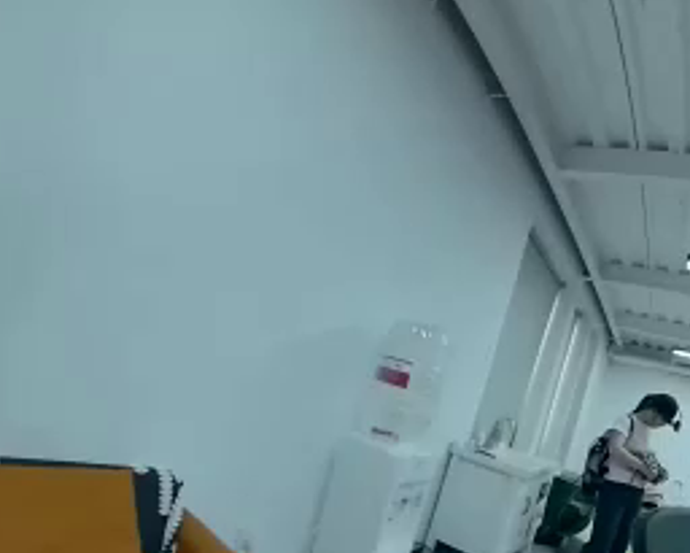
Q: distance from camera to the point at (x=109, y=489)?
[A] 1.6 m [B] 0.9 m
A: [B]
Q: distance from camera to the distant person at (x=629, y=470)?
[A] 1.2 m [B] 2.8 m [C] 1.9 m
A: [C]
Q: distance from camera to the point at (x=192, y=111)?
[A] 0.7 m [B] 1.1 m [C] 0.2 m [D] 0.4 m
A: [B]
Q: distance from camera to the point at (x=640, y=128)?
[A] 1.2 m [B] 3.0 m [C] 1.9 m
A: [C]
Q: distance from camera to the point at (x=249, y=357)?
[A] 2.4 m [B] 1.3 m [C] 0.7 m
A: [B]
